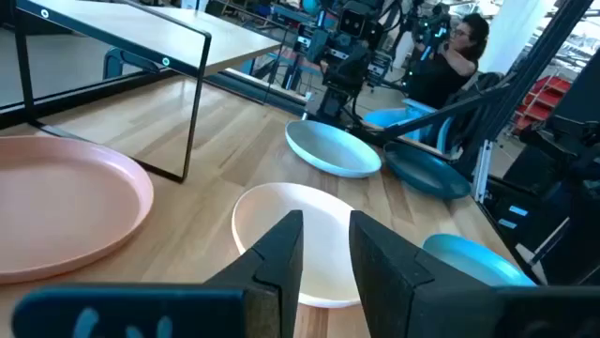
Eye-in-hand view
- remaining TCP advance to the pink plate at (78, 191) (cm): 18.5
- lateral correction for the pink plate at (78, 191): left
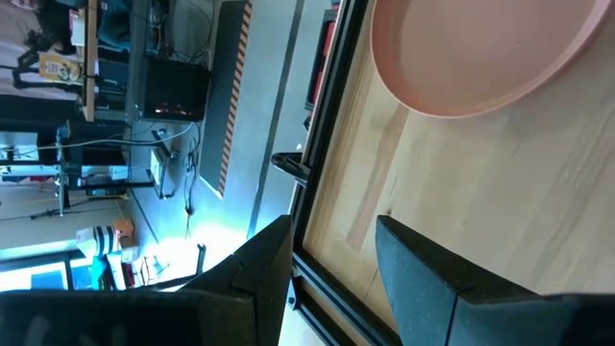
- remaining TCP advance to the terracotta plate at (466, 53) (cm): 19.5
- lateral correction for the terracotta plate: right
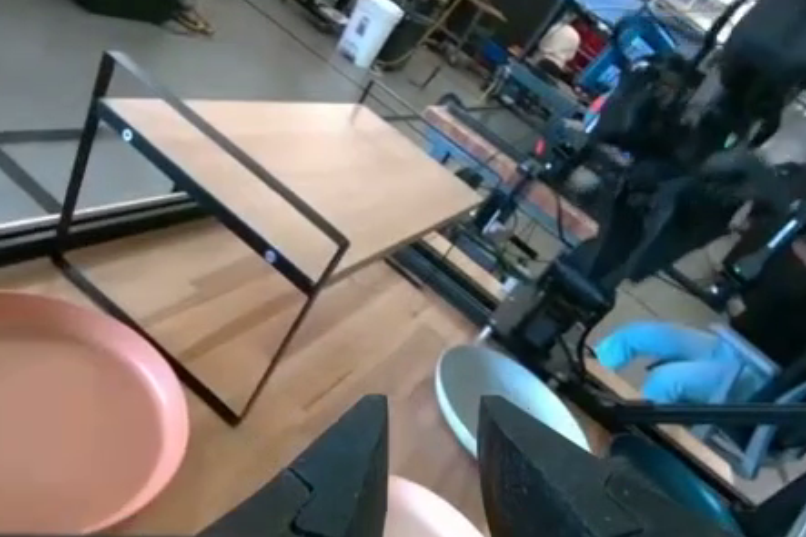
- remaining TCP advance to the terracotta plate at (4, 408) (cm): 21.7
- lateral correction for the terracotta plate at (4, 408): left
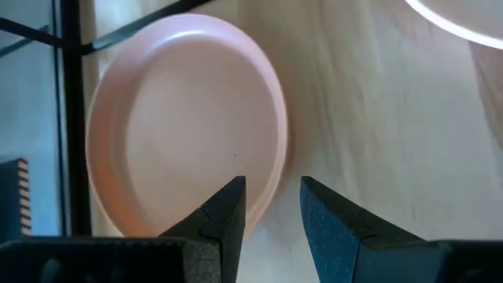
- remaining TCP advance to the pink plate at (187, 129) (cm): 10.6
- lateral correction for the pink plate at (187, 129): left
